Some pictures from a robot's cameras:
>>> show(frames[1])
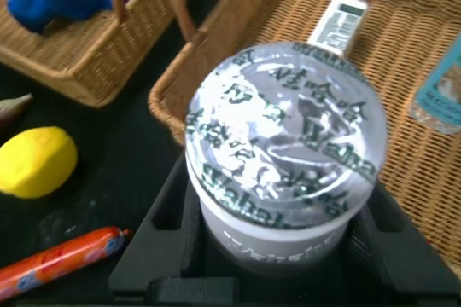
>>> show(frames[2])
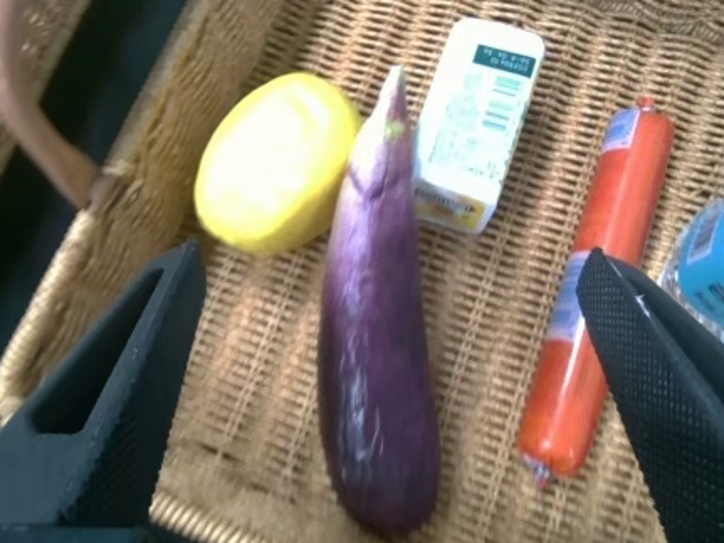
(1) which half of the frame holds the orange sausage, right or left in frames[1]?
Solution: left
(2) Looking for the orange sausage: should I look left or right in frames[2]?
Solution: right
